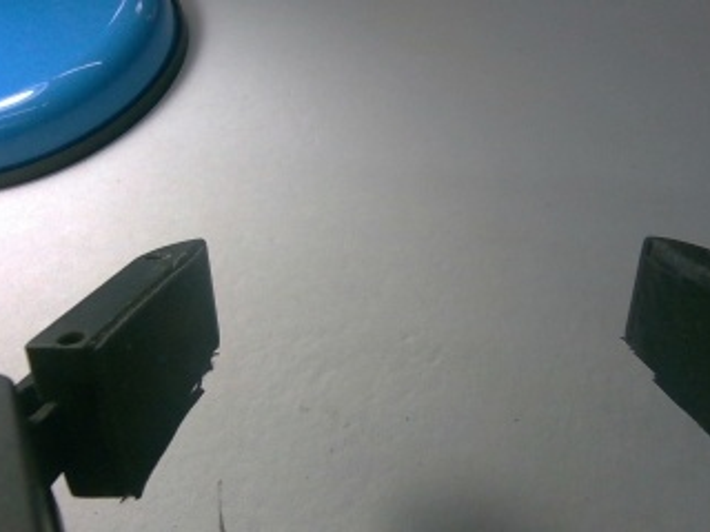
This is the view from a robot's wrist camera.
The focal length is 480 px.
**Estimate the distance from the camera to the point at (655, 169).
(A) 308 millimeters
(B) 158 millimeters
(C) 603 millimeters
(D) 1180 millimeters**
B

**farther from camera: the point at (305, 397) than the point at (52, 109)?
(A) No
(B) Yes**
A

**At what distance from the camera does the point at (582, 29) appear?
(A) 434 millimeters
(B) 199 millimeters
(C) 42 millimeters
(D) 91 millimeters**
B

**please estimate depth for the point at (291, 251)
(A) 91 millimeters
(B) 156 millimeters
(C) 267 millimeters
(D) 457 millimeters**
B

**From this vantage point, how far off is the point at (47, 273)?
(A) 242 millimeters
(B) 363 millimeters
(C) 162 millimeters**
C

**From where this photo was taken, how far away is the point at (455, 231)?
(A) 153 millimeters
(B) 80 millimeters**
A

